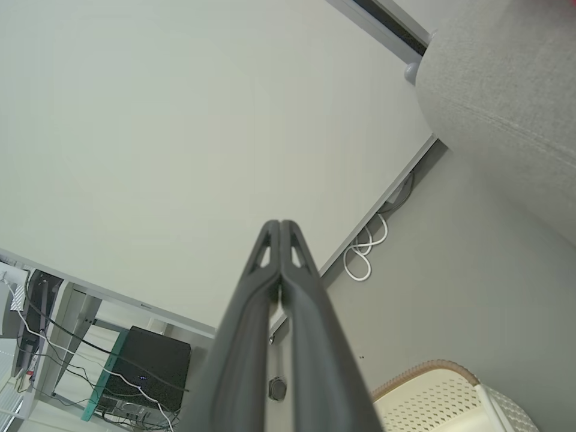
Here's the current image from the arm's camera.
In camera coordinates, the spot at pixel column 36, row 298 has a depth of 98 centimeters.
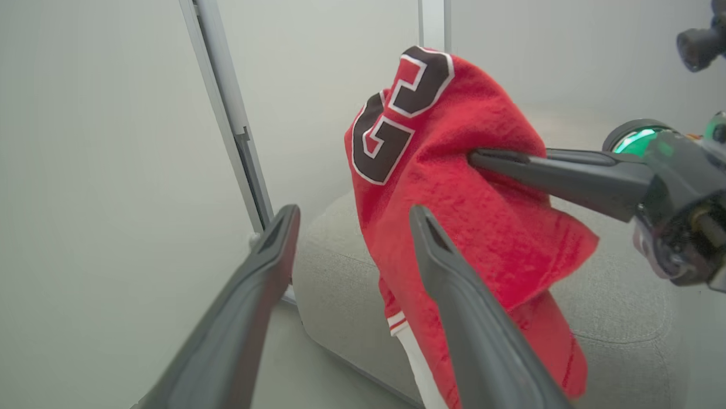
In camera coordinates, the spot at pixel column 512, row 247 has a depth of 15 centimeters.
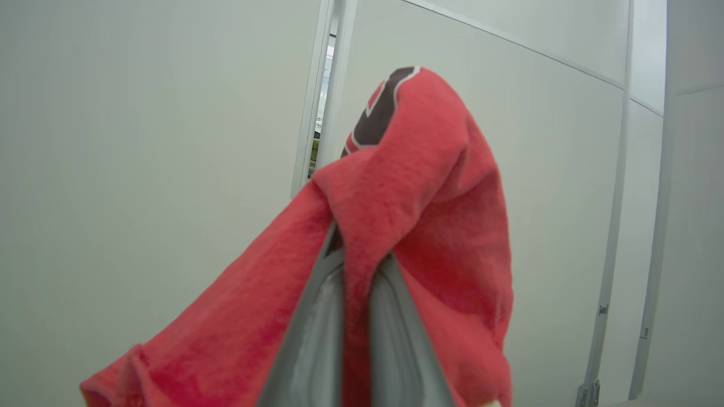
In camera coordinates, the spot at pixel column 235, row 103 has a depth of 56 centimeters.
